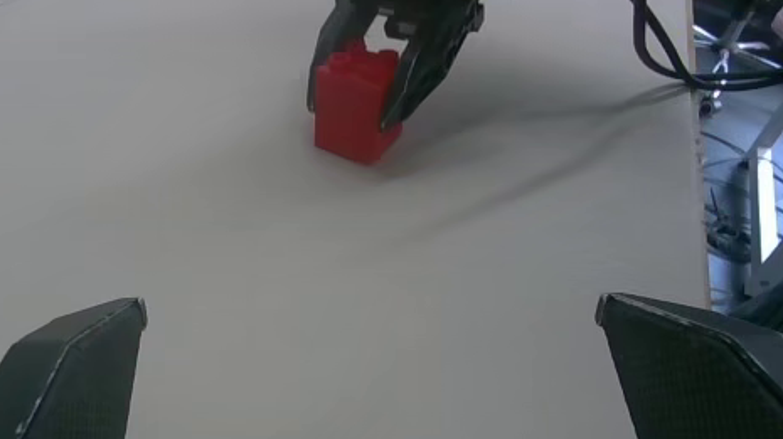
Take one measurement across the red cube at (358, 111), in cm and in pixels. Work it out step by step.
Actual size ~ 5.1 cm
Edge pixels: (358, 41), (358, 162)
Apparent size = 162 - 41 = 121 px
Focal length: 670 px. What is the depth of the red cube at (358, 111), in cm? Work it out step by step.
Depth = focal length * actual size / apparent size = 670 * 5.1 / 121 = 28.2 cm
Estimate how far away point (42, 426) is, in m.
0.07
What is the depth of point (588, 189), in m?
0.30
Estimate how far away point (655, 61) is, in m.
0.37
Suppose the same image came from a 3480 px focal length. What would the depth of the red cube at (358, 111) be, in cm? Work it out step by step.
Depth = focal length * actual size / apparent size = 3480 * 5.1 / 121 = 146.7 cm
